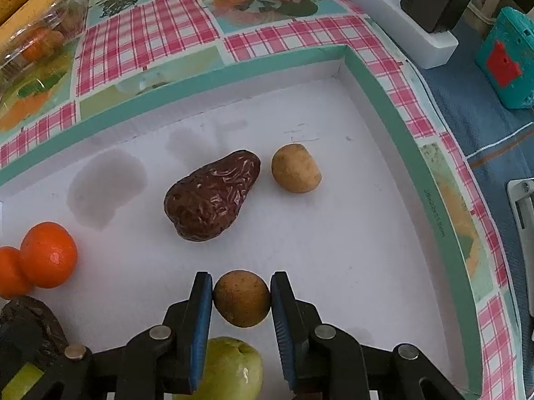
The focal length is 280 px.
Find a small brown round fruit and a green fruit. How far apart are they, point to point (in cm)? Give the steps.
Small brown round fruit: at (240, 295), depth ≈ 11.4 cm
Green fruit: at (230, 385), depth ≈ 9.5 cm
Difference in the image plane ≈ 3.4 cm
Depth difference = 11.4 − 9.5 = 1.9 cm
Total distance = √(difference in the image plane² + depth difference²) = √(3.4² + 1.9²) = 3.9 cm
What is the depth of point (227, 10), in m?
0.20
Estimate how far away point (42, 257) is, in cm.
12.2
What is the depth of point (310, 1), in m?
0.19
